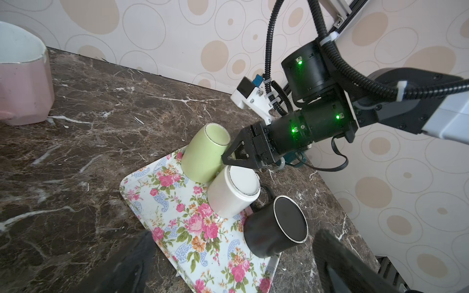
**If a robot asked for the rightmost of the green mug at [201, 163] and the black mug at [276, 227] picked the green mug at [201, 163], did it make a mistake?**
yes

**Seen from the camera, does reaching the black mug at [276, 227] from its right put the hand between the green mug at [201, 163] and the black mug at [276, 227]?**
no

